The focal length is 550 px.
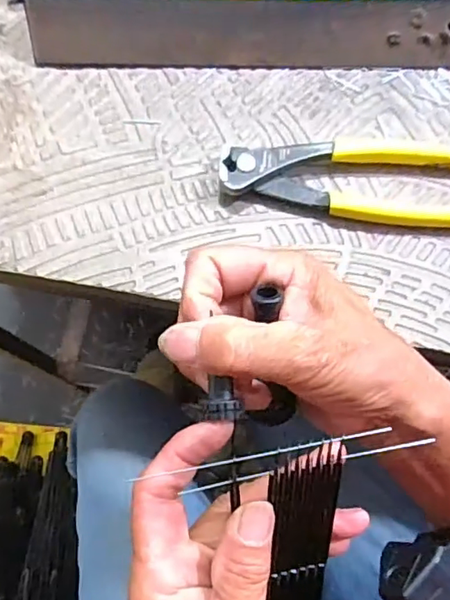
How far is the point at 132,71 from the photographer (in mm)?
355

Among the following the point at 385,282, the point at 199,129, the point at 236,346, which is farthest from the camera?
the point at 199,129

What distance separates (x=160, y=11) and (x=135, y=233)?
130 mm

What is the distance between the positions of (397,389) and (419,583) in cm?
8.9

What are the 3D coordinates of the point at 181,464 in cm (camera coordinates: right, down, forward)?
(-1.7, 6.5, 20.8)

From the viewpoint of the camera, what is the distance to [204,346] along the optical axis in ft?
0.664

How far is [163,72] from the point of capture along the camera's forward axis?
1.153 feet

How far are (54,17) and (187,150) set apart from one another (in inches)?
4.28

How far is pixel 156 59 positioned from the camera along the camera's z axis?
353 millimetres

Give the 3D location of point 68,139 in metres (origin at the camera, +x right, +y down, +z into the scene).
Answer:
(-0.091, -0.092, 0.342)

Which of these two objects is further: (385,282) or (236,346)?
(385,282)

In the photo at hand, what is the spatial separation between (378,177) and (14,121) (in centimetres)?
21.7

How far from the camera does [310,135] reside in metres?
0.334

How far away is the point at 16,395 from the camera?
110.7 centimetres

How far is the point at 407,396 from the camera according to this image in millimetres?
218

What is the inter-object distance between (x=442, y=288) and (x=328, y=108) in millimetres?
127

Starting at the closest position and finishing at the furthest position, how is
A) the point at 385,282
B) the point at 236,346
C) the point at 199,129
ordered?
the point at 236,346, the point at 385,282, the point at 199,129

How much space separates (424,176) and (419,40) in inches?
3.23

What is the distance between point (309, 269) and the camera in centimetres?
22.8

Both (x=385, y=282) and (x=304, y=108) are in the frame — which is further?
(x=304, y=108)

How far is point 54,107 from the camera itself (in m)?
0.350

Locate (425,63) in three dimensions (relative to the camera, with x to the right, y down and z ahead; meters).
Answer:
(0.120, -0.139, 0.344)
